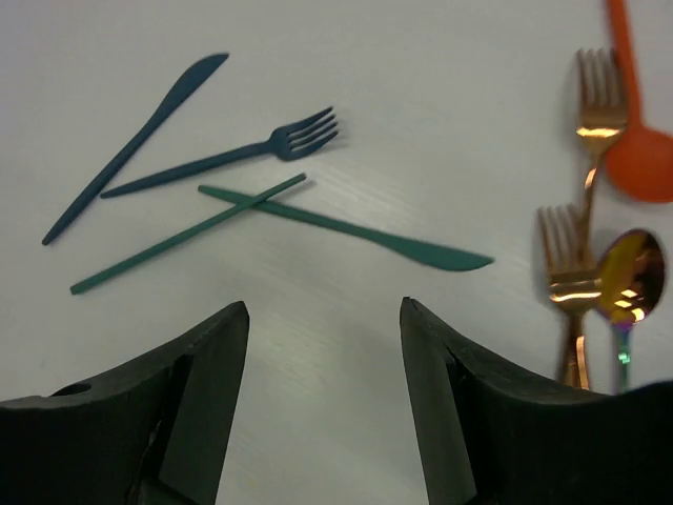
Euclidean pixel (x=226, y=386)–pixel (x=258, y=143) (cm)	18.4
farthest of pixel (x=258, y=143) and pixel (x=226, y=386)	pixel (x=258, y=143)
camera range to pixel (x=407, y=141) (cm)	24.7
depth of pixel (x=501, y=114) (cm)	23.7
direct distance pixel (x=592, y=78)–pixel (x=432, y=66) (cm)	8.7
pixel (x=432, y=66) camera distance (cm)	24.5
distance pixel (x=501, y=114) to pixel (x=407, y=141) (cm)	5.5
